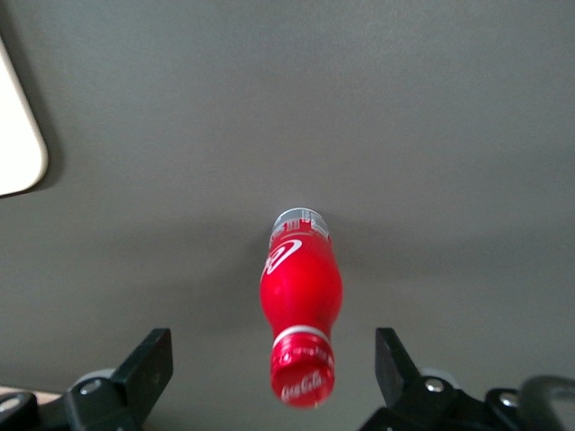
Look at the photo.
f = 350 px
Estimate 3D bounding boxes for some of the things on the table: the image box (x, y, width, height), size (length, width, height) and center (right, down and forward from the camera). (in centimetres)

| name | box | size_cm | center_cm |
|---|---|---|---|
| red Coca-Cola bottle | [261, 208, 81, 200] | [4.1, 4.1, 17.0] | [0.9, 3.2, 21.6] |

